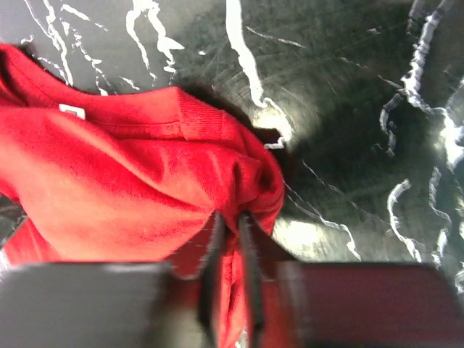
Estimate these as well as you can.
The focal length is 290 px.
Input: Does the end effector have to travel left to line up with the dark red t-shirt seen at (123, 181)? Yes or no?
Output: yes
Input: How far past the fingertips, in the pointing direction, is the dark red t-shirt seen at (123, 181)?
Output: about 1.2 cm
